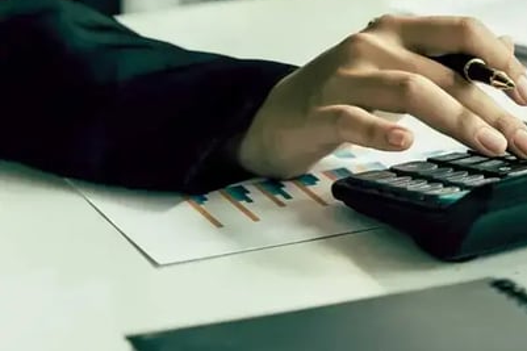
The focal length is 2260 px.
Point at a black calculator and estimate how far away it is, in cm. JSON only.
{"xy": [517, 191], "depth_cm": 97.0}
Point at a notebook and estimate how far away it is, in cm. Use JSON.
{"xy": [397, 326], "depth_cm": 90.4}
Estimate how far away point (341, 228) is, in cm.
101.7
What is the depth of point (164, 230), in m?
1.023
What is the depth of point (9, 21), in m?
1.177
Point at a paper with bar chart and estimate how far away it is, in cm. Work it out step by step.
Position in the image: (243, 210)
Endpoints: (120, 229), (451, 147)
Size in pixels = sqrt((451 - 120)^2 + (229 - 147)^2) = 341 px
Real size: about 15.7 cm
Depth = focal length * real size / size in pixels = 2260 * 15.7 / 341 = 104.1 cm
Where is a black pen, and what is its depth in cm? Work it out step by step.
Position in the image: (476, 70)
Endpoints: (433, 57), (515, 86)
Size in pixels = sqrt((515 - 433)^2 + (86 - 57)^2) = 87 px
Real size: about 4.1 cm
Depth = focal length * real size / size in pixels = 2260 * 4.1 / 87 = 106.5 cm
